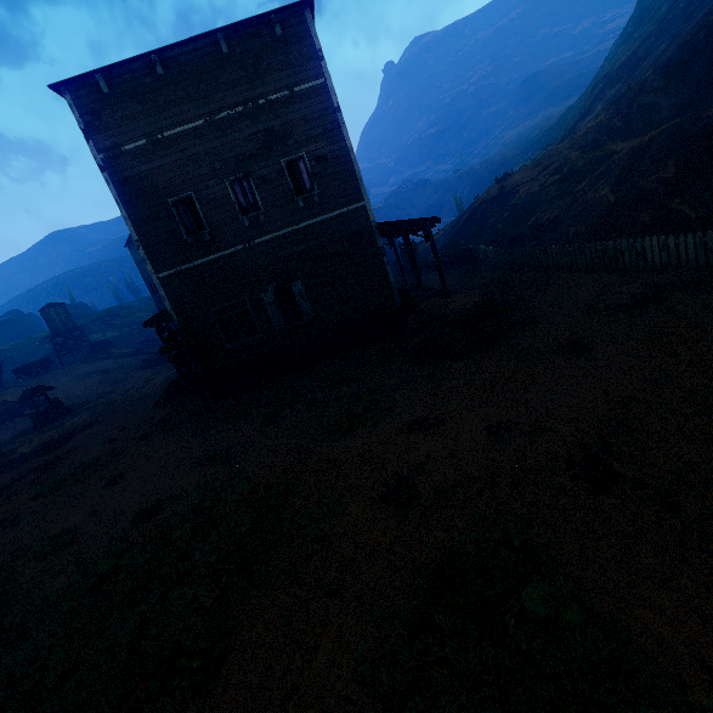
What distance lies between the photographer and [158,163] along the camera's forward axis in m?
12.8

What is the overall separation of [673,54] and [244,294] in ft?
93.3

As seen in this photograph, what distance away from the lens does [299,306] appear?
1438cm

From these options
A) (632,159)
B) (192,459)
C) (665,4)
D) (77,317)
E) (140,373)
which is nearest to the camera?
(192,459)

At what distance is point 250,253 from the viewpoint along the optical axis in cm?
1380

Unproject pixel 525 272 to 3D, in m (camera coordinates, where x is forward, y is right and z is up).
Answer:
(16.91, 7.32, 3.65)

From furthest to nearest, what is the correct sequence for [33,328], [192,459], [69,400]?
[33,328] → [69,400] → [192,459]

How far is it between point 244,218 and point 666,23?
48.3m

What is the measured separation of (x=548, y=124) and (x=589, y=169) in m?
56.6

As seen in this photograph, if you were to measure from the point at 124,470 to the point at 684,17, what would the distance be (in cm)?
5391

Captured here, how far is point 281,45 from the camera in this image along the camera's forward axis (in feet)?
40.9

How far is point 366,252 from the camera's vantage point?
562 inches

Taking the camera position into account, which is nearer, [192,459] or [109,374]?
[192,459]

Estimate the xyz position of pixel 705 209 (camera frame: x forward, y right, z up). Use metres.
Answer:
(11.54, 10.30, 4.36)

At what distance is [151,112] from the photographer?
1245 centimetres

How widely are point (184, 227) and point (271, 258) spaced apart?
10.1 feet

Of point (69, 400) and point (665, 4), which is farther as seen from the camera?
point (665, 4)

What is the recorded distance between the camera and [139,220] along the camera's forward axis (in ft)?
43.0

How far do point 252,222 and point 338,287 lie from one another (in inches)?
147

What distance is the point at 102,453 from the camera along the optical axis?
45.2 ft

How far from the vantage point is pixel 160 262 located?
1351 cm

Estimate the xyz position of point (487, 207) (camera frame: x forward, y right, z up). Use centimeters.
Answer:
(2911, 978, 1118)
